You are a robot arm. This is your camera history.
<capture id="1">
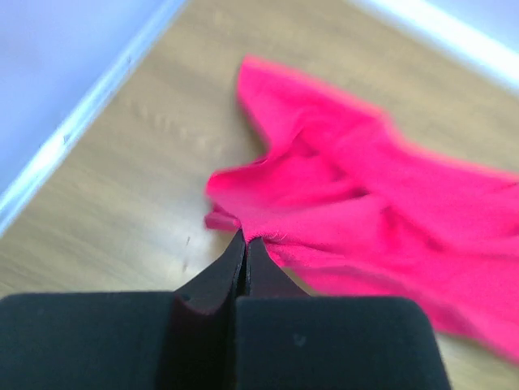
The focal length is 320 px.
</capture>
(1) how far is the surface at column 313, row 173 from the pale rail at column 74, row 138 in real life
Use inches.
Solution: roughly 10.6 in
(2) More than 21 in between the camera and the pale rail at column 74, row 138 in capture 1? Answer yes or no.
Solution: no
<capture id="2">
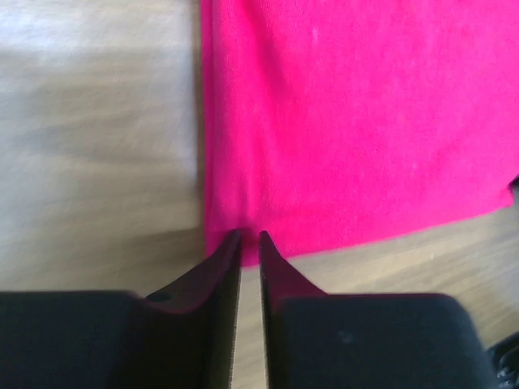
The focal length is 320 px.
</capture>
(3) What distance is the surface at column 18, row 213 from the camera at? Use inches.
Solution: roughly 4.5 in
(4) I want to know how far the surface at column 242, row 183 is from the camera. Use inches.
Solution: roughly 5.7 in
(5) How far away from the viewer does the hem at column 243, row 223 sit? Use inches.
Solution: roughly 6.1 in
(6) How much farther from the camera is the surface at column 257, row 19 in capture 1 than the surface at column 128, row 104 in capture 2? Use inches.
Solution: 12.3 in
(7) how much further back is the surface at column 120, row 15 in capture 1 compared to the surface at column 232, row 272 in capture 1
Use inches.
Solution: roughly 11.5 in
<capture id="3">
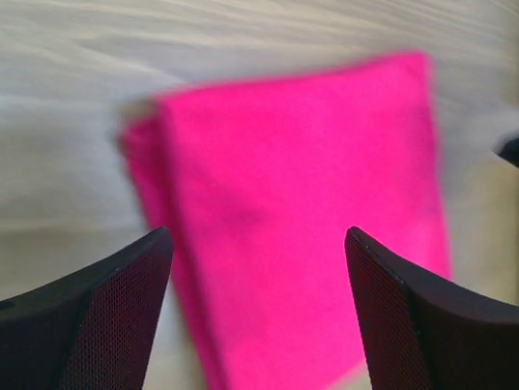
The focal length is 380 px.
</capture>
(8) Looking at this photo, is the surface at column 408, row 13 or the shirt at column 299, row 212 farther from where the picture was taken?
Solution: the surface at column 408, row 13
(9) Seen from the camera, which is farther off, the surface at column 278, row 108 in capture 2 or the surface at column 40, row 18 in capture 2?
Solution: the surface at column 278, row 108 in capture 2
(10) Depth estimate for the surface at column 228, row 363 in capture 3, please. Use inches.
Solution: roughly 9.4 in
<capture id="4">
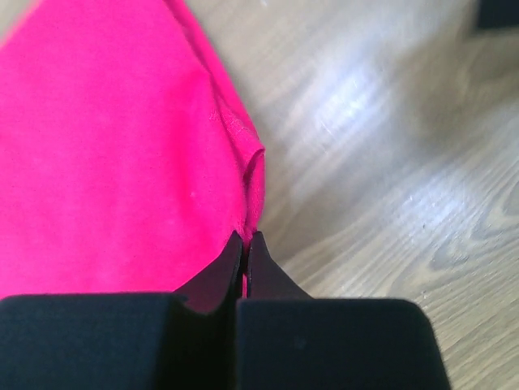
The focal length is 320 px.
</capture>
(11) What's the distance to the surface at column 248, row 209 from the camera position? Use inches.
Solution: roughly 7.5 in
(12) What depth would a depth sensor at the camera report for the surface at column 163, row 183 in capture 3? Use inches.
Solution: roughly 8.4 in
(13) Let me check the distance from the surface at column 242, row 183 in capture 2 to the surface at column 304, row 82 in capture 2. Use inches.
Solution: roughly 2.1 in
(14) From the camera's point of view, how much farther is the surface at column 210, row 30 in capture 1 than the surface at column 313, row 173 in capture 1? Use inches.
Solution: roughly 2.6 in
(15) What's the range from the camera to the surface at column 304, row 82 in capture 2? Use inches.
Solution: roughly 5.8 in
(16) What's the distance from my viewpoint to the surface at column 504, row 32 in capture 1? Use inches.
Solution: roughly 17.3 in
